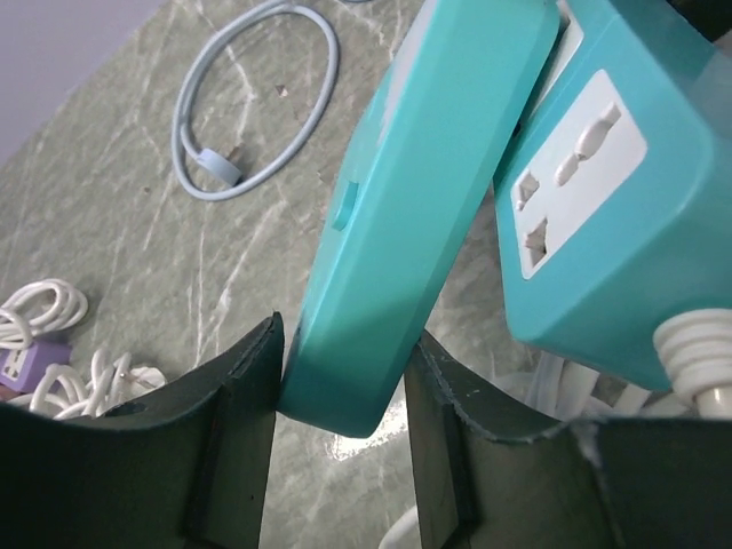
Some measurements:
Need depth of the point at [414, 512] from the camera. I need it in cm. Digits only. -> 23.9
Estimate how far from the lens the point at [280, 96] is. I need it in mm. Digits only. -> 392
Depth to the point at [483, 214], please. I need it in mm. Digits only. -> 268
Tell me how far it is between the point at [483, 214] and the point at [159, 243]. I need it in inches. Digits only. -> 11.9
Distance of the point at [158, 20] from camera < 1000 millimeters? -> Yes.
